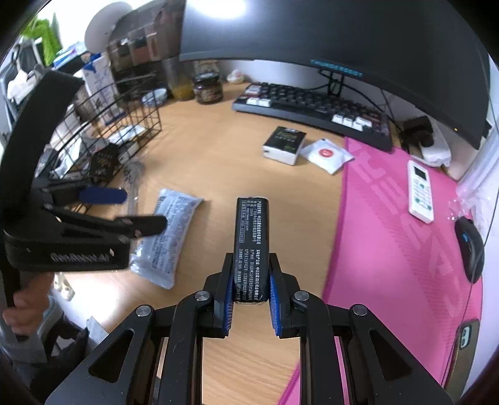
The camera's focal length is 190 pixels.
> Is the slim black box more than 0.008 m wide, edge to edge? Yes or no?
yes
> Which lies at the greater depth: the slim black box or the pink mat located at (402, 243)?
The pink mat is further.
> What is the direct line distance between the slim black box located at (251, 246) and the pink mat?
The distance is about 0.203 m.
